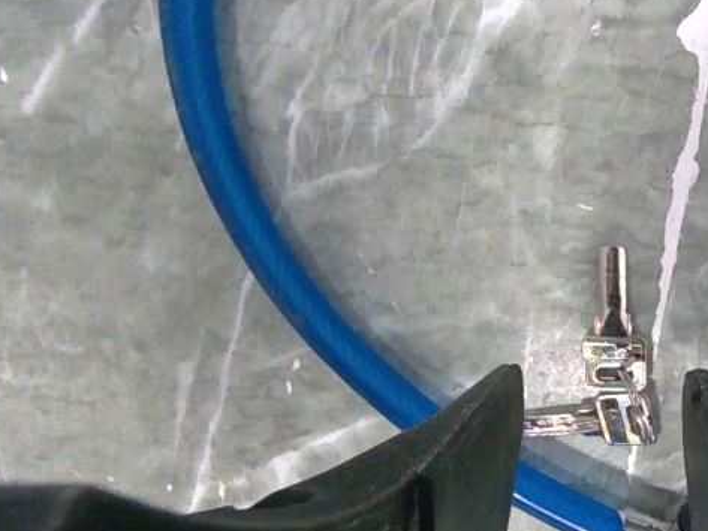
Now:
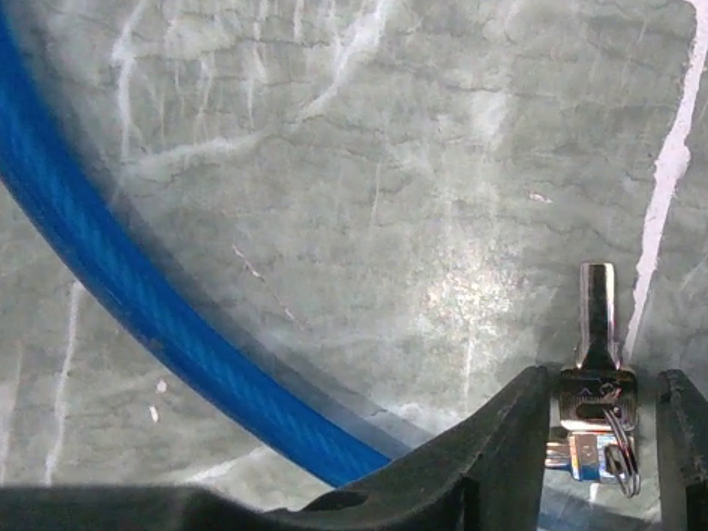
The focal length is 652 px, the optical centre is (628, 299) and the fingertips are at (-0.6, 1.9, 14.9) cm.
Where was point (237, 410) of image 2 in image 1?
[356, 382]
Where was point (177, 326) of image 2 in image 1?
[314, 313]
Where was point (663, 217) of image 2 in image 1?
[680, 219]
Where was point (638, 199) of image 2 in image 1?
[660, 205]
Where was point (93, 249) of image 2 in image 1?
[263, 253]
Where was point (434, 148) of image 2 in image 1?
[505, 170]
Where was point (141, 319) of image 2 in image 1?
[292, 307]
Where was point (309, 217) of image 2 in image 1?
[412, 225]
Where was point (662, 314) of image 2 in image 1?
[683, 302]
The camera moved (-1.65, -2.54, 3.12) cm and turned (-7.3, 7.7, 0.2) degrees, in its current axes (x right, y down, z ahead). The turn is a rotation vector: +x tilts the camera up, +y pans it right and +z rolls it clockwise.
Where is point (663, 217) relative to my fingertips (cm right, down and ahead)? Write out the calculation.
In image 1: (680, 219)
Lens distortion: small
Without the rotation = (680, 219) rotated by (7.3, -7.7, -0.2) degrees = (592, 133)
Parallax in y = 133 − 217 = -84 px
Pixels from centre = 133 − 299 = -166 px
Depth = (focal length × move down − pixels from centre × move ahead) / parallax = (652 × (-2.54) − (-166) × 3.12) / (-84) = (-1656.08 − (-517.92)) / (-84) = -1138.16 / (-84) = 13.5 cm
Right of the camera = (x − centre x) × depth / focal length = (663 − 628) × 13.5 / 652 = 0.7 cm
Down from the camera = (y − centre y) × depth / focal length = (217 − 299) × 13.5 / 652 = -1.7 cm
From the fingertips = (right, down, depth) − fingertips = (0.7, -1.7, 13.5) − (-0.6, 1.9, 14.9) = (1.3, -3.6, -1.4) cm
Is that point where the fingertips would close? no
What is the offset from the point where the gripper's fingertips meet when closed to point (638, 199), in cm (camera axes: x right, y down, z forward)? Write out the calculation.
In image 1: (660, 205)
Lens distortion: small
Without the rotation = (660, 205) rotated by (7.3, -7.7, -0.2) degrees = (571, 118)
Parallax in y = 118 − 199 = -81 px
Pixels from centre = 118 − 299 = -181 px
Depth = (focal length × move down − pixels from centre × move ahead) / parallax = (652 × (-2.54) − (-181) × 3.12) / (-81) = (-1656.08 − (-564.72)) / (-81) = -1091.36 / (-81) = 13.5 cm
Right of the camera = (x − centre x) × depth / focal length = (638 − 628) × 13.5 / 652 = 0.2 cm
Down from the camera = (y − centre y) × depth / focal length = (199 − 299) × 13.5 / 652 = -2.1 cm
From the fingertips = (right, down, depth) − fingertips = (0.2, -2.1, 13.5) − (-0.6, 1.9, 14.9) = (0.8, -4.0, -1.4) cm
Is that point where the fingertips would close? no
